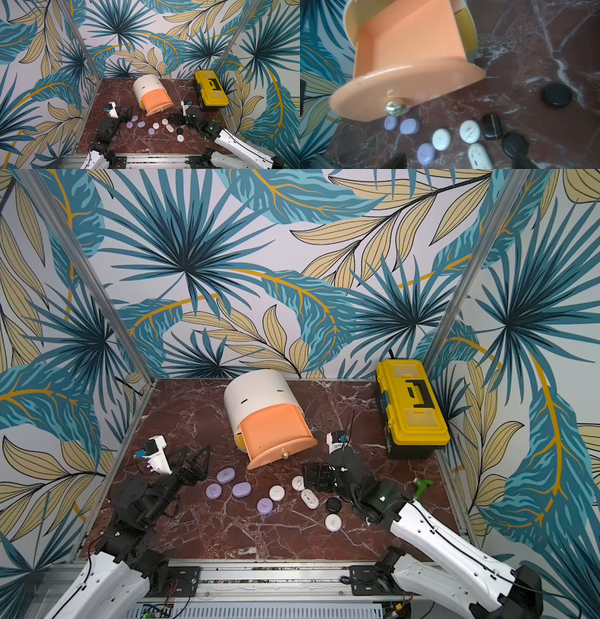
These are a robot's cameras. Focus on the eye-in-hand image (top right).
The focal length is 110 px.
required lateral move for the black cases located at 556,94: right
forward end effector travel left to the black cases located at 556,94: 14.4 centimetres
